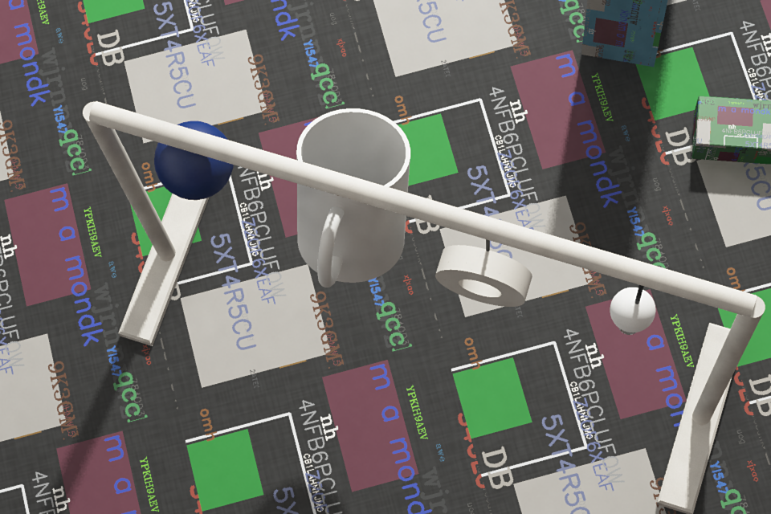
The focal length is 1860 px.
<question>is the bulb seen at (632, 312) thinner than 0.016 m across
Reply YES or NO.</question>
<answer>NO</answer>
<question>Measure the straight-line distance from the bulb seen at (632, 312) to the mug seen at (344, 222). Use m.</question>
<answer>0.2 m</answer>
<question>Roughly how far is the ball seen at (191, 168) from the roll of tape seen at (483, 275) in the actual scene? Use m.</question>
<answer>0.2 m</answer>
